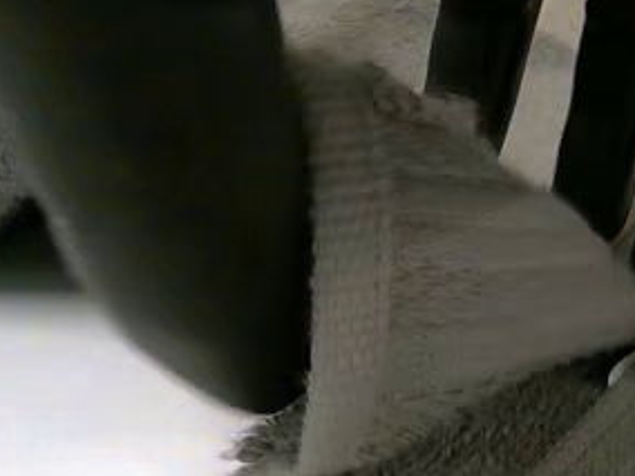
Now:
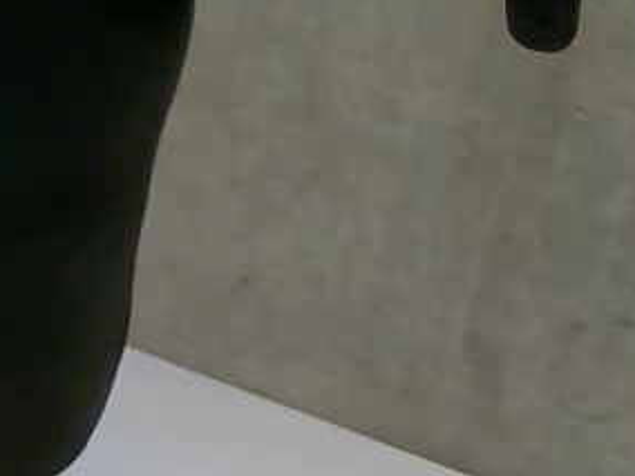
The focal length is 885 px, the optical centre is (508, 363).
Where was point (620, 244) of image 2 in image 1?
out of view
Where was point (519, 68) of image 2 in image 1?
out of view
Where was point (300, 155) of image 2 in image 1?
out of view
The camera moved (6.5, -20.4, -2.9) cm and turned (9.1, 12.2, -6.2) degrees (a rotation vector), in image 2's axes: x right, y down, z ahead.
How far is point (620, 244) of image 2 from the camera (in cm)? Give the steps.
Same point in image 1: out of view, so can't triangulate
Depth ≈ 68.8 cm
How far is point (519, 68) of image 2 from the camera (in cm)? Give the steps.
Same point in image 1: out of view, so can't triangulate
Depth ≈ 68.8 cm
